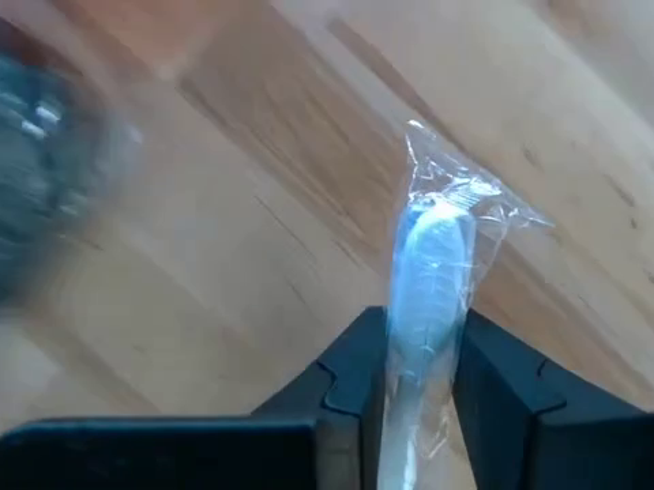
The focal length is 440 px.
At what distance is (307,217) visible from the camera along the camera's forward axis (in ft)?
0.424

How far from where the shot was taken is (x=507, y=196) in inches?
4.83

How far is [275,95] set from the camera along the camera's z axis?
12.8 centimetres

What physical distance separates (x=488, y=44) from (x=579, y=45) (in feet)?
0.087

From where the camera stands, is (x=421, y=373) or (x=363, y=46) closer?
(x=421, y=373)

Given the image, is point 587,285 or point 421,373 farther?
point 587,285

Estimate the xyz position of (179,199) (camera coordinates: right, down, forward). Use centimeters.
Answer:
(-4.2, -1.3, 13.3)

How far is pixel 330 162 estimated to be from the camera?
12.8 centimetres

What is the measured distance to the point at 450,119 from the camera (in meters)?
0.123

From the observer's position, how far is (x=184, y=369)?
136 millimetres

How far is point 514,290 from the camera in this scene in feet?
0.407

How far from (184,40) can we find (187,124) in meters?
0.024

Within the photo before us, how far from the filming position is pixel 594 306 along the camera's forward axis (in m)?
0.122

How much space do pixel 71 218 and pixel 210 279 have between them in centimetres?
4.2

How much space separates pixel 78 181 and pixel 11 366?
0.060 meters

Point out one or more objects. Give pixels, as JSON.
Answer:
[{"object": "clear-wrapped toothbrush", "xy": [428, 266]}]

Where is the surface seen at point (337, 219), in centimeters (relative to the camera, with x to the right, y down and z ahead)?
(0.3, -0.7, 12.8)
